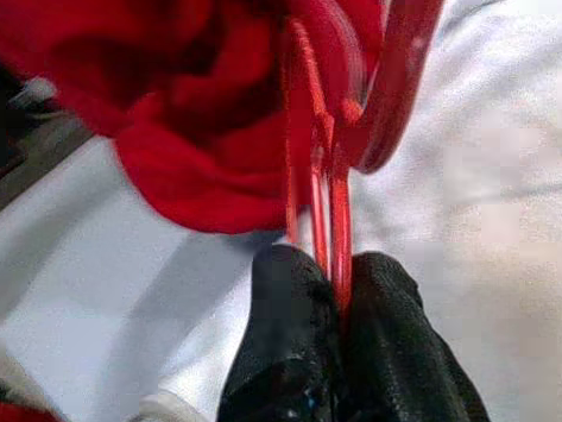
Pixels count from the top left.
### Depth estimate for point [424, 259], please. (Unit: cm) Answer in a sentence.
The distance between the lens and point [424, 259] is 17.3cm.

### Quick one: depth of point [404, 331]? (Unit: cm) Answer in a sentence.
From where the picture was taken, point [404, 331] is about 6.8cm away.

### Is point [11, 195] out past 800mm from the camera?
No.

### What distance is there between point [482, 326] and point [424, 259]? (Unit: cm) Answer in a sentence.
The real-world distance between point [482, 326] and point [424, 259] is approximately 3.1cm.

